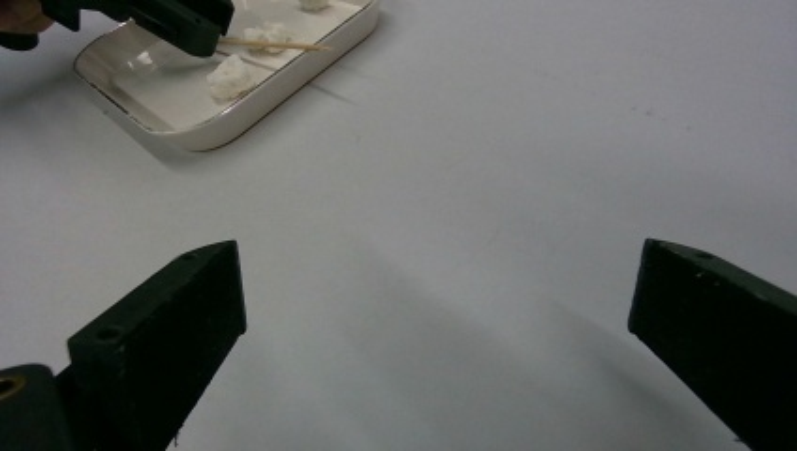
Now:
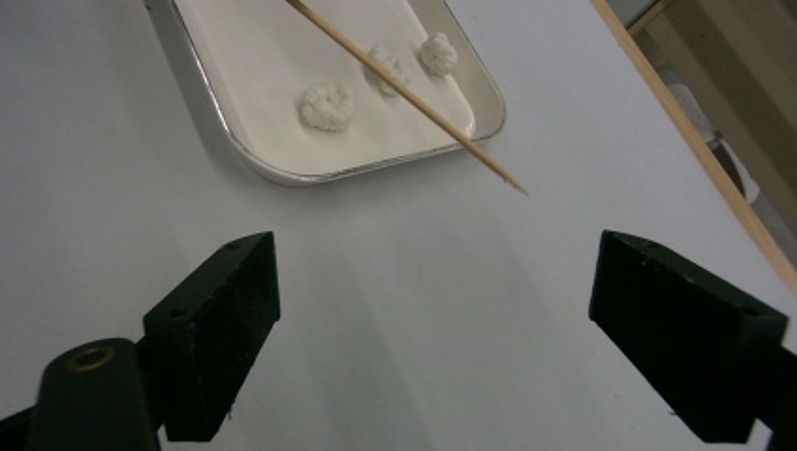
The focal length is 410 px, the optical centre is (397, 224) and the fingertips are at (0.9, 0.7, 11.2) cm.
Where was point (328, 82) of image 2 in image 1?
[220, 64]
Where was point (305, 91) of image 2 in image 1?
[208, 81]
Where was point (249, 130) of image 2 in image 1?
[166, 119]
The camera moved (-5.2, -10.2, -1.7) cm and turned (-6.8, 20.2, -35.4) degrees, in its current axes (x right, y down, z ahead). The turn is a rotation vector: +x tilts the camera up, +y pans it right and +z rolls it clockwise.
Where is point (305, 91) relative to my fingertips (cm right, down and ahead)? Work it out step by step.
Same point in image 1: (208, 81)
Lens distortion: small
With the camera's turn undone = (208, 81) rotated by (6.8, -20.2, 35.4) degrees = (166, -175)
Disparity in y = -175 - 91 = -266 px
Pixels from centre = -175 - 224 = -399 px
Depth = (focal length × move down - pixels from centre × move ahead) / disparity = (410 × (-10.2) - (-399) × (-1.7)) / (-266) = (-4182 - 678.3) / (-266) = -4860.3 / (-266) = 18.3 cm
Right of the camera = (x - centre x) × depth / focal length = (305 - 397) × 18.3 / 410 = -4.1 cm
Down from the camera = (y - centre y) × depth / focal length = (91 - 224) × 18.3 / 410 = -5.9 cm
From the fingertips = (right, down, depth) - fingertips = (-4.1, -5.9, 18.3) - (0.9, 0.7, 11.2) = (-5.0, -6.6, 7.1) cm
Between the fingers? no
